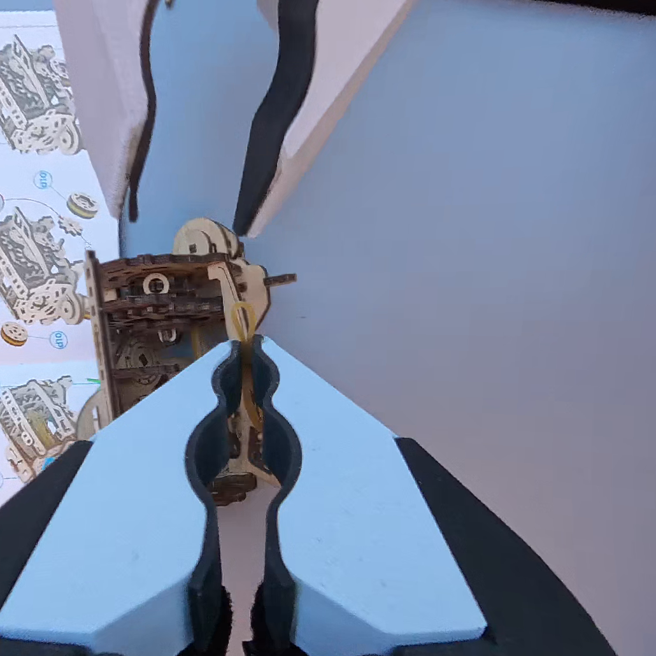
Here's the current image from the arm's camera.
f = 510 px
Point x=483, y=316 sits deeper in the scene than point x=278, y=369, by 133mm.
Depth-wise, point x=611, y=242 exceeds point x=146, y=386 by 99mm.
Point x=617, y=313 sits 259mm from the camera.
The depth at point x=46, y=488 is 76mm.
Point x=643, y=623 appears at a camera distance of 251mm.
